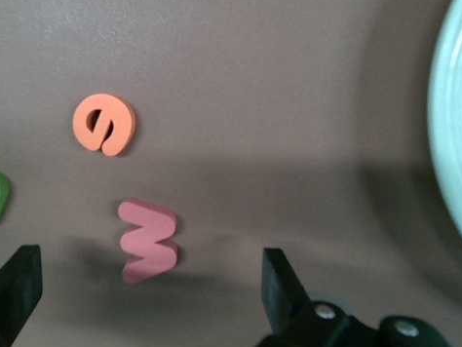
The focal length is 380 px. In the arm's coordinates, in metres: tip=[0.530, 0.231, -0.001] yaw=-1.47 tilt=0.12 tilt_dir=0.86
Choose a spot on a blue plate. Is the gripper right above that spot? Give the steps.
Blue plate: pixel (460, 74)
Where the gripper would land: (155, 257)
Offset right in the image ≈ 0.117 m
Offset up in the image ≈ 0.077 m
Image right, in the arm's axes = (cos(yaw), sin(yaw)) = (cos(-1.47), sin(-1.47)) = (0.101, -0.995)
Image up, in the arm's axes = (-sin(yaw), cos(yaw)) = (0.995, 0.101)
Move = offset right × image right + offset up × image up = 0.117 × (0.101, -0.995) + 0.077 × (0.995, 0.101) = (0.088, -0.109) m
Goal = tip + move = (0.530, 0.231) + (0.088, -0.109) = (0.618, 0.122) m
Length of the move = √(0.088² + (-0.109)²) = 0.140 m
Lined up (within 0.02 m)? 0.140 ≥ 0.02, so no
